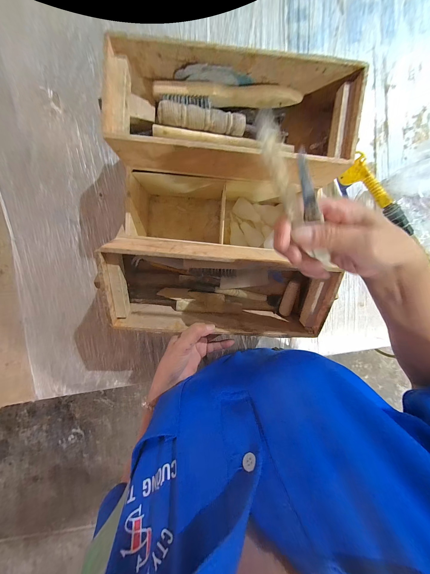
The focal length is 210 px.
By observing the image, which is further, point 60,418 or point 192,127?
point 60,418

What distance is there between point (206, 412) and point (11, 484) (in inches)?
70.70

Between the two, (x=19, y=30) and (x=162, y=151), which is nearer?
(x=162, y=151)

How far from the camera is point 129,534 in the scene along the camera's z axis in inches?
5.95

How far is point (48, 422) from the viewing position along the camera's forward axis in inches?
46.38

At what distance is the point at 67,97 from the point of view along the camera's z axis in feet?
1.336

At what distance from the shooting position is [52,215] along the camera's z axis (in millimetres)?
425

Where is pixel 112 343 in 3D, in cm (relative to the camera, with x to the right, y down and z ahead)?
(-22.7, 12.5, 45.2)

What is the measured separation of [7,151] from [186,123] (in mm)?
417

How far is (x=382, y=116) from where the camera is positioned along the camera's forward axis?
40.6 centimetres

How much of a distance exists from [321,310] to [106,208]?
450 millimetres

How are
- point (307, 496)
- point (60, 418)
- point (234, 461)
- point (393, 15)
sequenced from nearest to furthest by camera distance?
point (307, 496)
point (234, 461)
point (393, 15)
point (60, 418)

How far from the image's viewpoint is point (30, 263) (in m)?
0.433

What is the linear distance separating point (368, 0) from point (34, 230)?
786mm

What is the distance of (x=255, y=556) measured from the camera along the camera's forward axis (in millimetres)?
120

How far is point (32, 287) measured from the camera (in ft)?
1.434

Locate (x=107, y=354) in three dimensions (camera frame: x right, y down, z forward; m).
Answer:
(-0.237, 0.148, 0.453)

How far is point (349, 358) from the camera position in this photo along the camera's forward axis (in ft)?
4.282

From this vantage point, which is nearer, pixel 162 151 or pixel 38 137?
pixel 162 151

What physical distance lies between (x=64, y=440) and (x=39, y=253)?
4.312 feet

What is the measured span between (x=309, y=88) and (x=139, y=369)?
56.5 cm

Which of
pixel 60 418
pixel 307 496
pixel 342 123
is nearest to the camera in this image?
pixel 307 496

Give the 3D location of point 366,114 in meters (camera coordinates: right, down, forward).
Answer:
(0.303, -0.343, 0.410)
